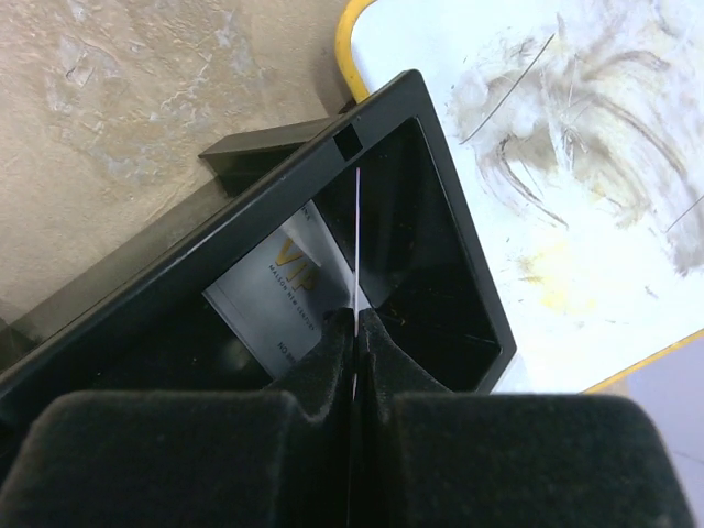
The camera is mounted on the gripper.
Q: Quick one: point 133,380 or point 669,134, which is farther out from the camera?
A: The farther one is point 669,134.
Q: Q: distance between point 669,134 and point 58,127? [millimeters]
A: Estimated: 263 millimetres.
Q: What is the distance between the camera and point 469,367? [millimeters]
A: It's roughly 166 millimetres from the lens.
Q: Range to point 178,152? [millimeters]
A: I'd estimate 156 millimetres.
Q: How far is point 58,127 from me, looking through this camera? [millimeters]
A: I'd say 131 millimetres.
